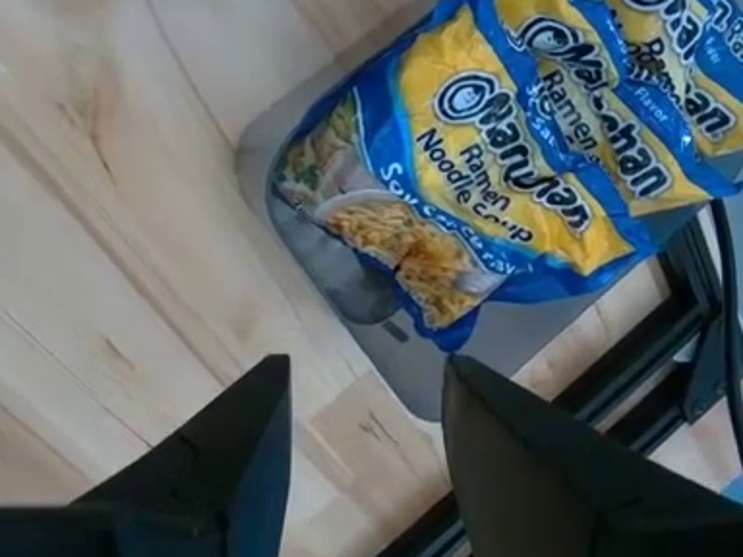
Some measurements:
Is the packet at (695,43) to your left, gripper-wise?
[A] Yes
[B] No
[B]
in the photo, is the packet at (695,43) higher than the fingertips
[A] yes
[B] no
[A]
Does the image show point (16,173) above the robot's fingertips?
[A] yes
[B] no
[A]
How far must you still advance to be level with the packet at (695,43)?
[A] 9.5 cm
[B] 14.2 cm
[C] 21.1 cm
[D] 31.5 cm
[B]
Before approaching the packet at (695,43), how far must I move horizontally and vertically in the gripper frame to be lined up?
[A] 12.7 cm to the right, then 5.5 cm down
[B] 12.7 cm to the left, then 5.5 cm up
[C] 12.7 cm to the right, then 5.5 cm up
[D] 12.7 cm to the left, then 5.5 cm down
[C]
